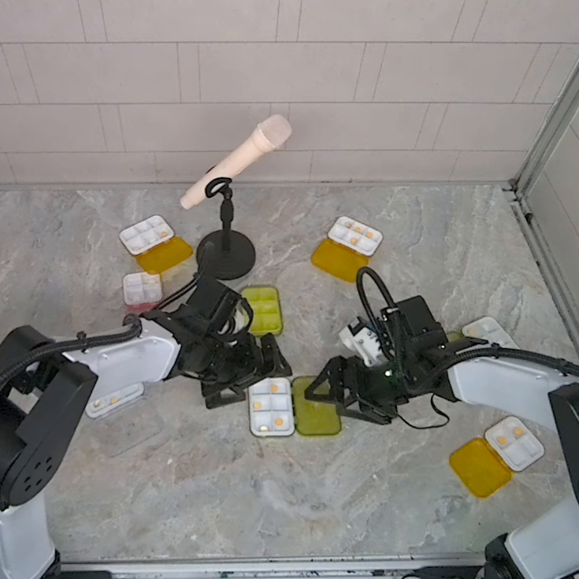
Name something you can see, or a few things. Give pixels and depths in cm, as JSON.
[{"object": "black microphone stand", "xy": [227, 254], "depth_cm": 109.9}, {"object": "beige microphone", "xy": [276, 131], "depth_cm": 87.3}]
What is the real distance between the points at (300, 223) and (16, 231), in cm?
56.4
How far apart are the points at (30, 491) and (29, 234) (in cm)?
70.6
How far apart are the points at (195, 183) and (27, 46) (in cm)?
39.0
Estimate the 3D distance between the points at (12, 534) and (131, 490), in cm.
29.7
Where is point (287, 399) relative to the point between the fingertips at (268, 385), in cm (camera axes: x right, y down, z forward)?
3.2, 2.7, 1.6
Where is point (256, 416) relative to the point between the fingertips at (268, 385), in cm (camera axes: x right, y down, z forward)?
-1.8, 4.8, 0.2
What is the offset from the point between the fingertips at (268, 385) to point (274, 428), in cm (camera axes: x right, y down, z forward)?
0.9, 6.5, -0.6
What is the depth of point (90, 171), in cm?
124.2
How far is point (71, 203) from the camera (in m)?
1.191
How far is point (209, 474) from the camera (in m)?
0.849
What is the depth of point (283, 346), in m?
0.988
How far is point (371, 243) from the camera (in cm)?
111.6
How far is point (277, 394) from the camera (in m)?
0.927
